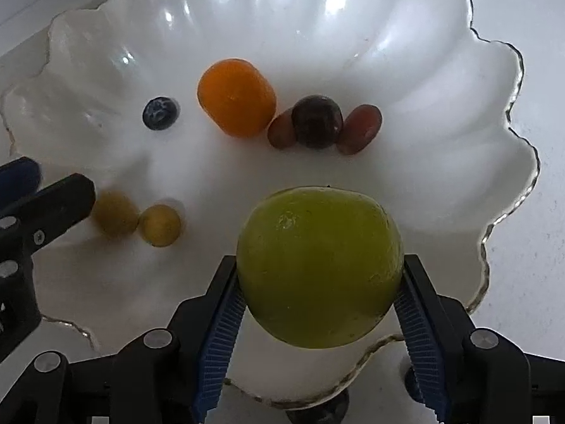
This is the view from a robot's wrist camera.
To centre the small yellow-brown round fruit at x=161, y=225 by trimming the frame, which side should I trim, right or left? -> right
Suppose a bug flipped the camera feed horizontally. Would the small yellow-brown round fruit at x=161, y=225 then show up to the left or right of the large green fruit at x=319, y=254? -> right
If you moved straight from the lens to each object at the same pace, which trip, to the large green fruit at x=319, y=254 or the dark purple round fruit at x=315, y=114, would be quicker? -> the large green fruit
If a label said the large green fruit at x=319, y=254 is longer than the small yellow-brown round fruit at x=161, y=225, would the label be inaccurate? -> no
